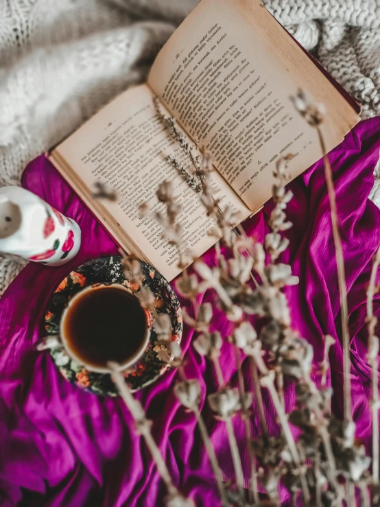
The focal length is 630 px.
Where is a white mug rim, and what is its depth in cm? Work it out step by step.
Location: (79, 360)
Edge pixels: (75, 293), (125, 369)
Size in the image = √((125 − 75)² + (369 − 293)²) = 91 px
True size ≈ 8.7 cm
Depth = focal length × true size / size in the image = 630 × 8.7 / 91 = 60.2 cm
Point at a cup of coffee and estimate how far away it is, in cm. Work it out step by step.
Location: (103, 327)
Edge pixels: (38, 348), (150, 317)
Size in the image = √((150 − 38)² + (348 − 317)²) = 116 px
True size ≈ 11.9 cm
Depth = focal length × true size / size in the image = 630 × 11.9 / 116 = 64.6 cm
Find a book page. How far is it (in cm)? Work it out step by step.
Location: (138, 177)
Edge pixels: (93, 116), (199, 255)
Size in the image = √((199 − 93)² + (255 − 116)²) = 175 px
True size ≈ 19.2 cm
Depth = focal length × true size / size in the image = 630 × 19.2 / 175 = 69.1 cm
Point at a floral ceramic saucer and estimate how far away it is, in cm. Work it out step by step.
Location: (153, 348)
Edge pixels: (102, 258), (117, 394)
Size in the image = √((117 − 102)² + (394 − 258)²) = 137 px
True size ≈ 14.1 cm
Depth = focal length × true size / size in the image = 630 × 14.1 / 137 = 64.8 cm
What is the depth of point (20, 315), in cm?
67.5
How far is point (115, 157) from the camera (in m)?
0.690
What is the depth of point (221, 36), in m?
0.650
